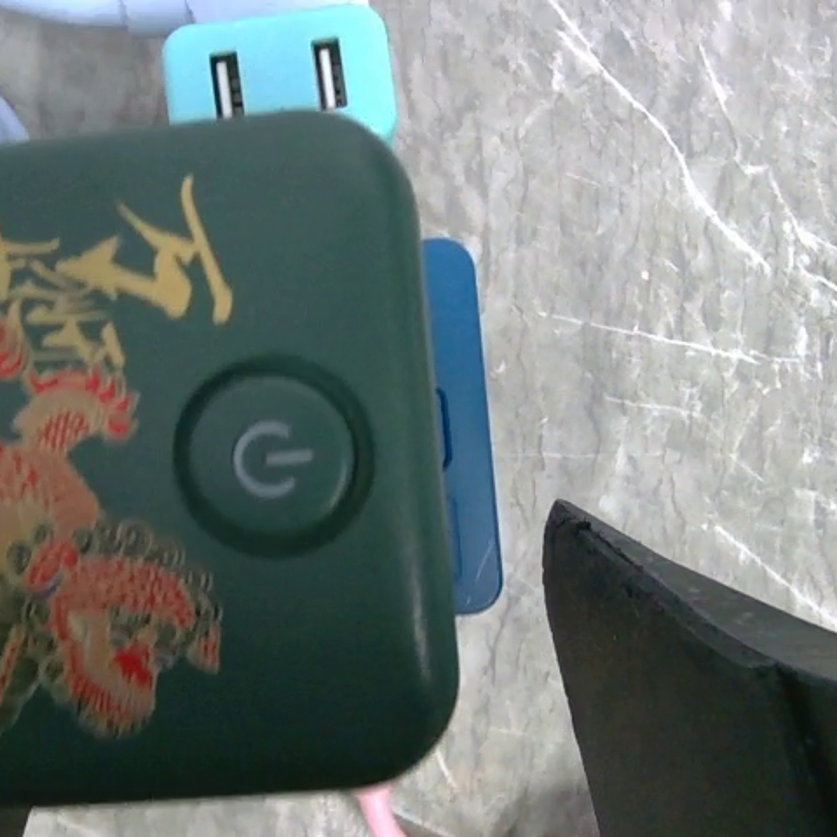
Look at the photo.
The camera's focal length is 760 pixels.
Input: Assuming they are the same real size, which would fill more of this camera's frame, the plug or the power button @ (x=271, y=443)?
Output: The power button.
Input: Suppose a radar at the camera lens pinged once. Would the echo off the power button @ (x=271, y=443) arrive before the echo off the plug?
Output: Yes.
